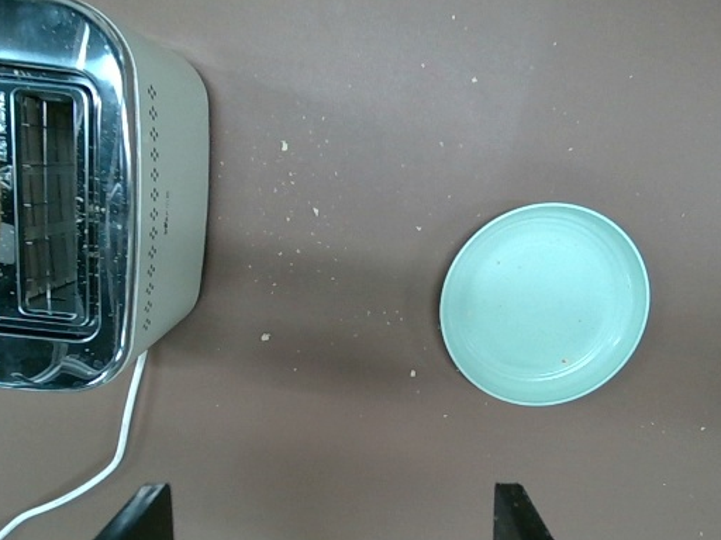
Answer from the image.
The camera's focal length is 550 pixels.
Gripper needs to face the pale green plate @ <545, 303>. What's the shift across and up/down? Answer in metres. Round it.
right: 0.18, up: 0.02
L/R offset to the toaster @ <168, 198> from the tips? Answer in metres. Round it.
left: 0.13
Along the approach axis only, how far from the fingertips to the pale green plate @ <545, 303>? Answer in metres. Round it. Digits only.
0.37
The toaster @ <168, 198> — how far ahead of the fingertips along the approach axis? Answer in metres. Round it. Digits only.
0.24
